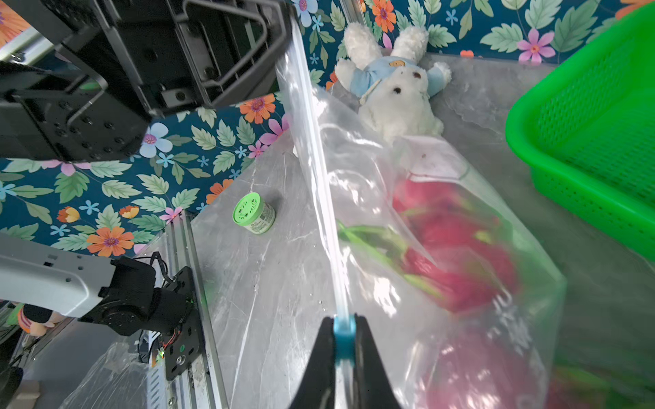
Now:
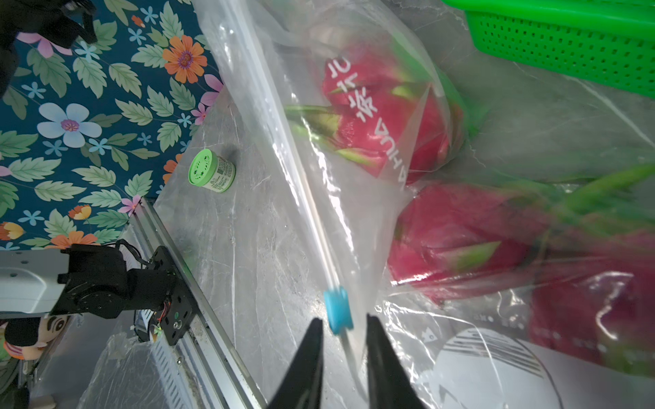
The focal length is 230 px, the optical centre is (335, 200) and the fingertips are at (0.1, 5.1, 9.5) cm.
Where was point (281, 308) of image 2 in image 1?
[287, 386]
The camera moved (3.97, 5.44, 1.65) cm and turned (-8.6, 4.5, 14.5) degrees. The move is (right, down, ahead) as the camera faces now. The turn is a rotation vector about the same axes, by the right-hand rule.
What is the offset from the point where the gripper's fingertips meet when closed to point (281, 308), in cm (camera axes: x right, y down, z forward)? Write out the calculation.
Same point in image 1: (287, 386)
Lens distortion: small, but non-square pixels can throw off triangulation
Depth by eye ≈ 31.4 cm
Right of the camera ≈ -7.4 cm
Down from the camera ≈ 13.9 cm
Offset = (right, down, depth) - fingertips = (-7.4, 13.9, 31.4) - (0.1, 5.1, 9.5) = (-7.5, 8.8, 21.9) cm
Between the fingers? no
